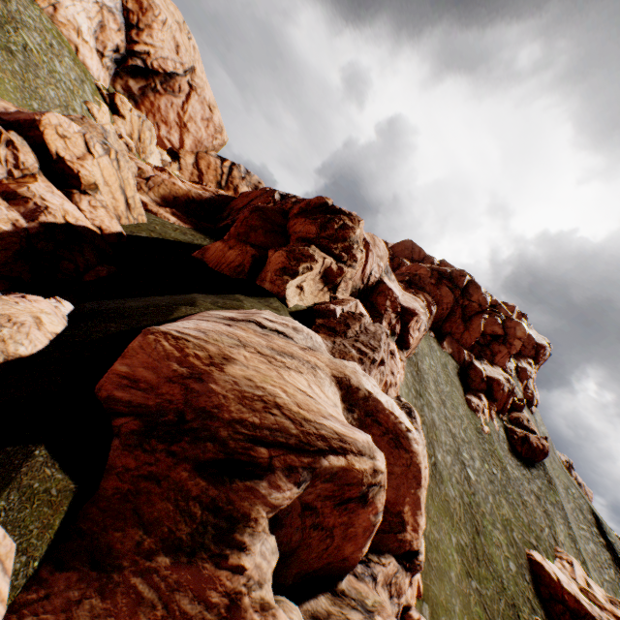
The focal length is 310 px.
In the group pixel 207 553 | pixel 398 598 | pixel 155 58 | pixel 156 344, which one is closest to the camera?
pixel 207 553

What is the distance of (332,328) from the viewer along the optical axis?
13.9 m

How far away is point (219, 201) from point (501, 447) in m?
55.7

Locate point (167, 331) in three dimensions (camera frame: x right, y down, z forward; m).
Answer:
(-2.91, 0.44, 6.32)

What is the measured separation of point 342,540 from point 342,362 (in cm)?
395

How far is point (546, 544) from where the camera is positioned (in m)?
38.4

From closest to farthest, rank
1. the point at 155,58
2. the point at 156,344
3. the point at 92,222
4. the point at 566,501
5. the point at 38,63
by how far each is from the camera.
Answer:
the point at 156,344 < the point at 92,222 < the point at 38,63 < the point at 155,58 < the point at 566,501

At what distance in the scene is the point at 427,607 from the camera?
20.7m

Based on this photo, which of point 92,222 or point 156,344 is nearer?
point 156,344

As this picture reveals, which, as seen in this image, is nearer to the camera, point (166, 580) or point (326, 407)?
point (166, 580)

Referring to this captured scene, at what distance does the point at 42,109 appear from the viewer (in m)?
29.7

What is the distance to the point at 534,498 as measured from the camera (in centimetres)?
4341

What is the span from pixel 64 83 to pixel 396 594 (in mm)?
51102

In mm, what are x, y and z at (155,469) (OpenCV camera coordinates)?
(-2163, 2231, 4340)

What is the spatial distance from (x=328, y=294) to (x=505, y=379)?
48486 mm

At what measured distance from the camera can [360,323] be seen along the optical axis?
48.7 ft

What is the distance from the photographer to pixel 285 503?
4.30 meters

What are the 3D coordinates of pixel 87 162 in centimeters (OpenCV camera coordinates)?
(-1637, -1088, 2283)

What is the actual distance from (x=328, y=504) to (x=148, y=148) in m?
59.8

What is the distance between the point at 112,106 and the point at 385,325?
50413 millimetres

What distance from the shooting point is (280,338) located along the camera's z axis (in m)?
8.57

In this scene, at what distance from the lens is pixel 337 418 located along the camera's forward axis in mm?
5672

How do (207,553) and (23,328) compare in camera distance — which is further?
(23,328)
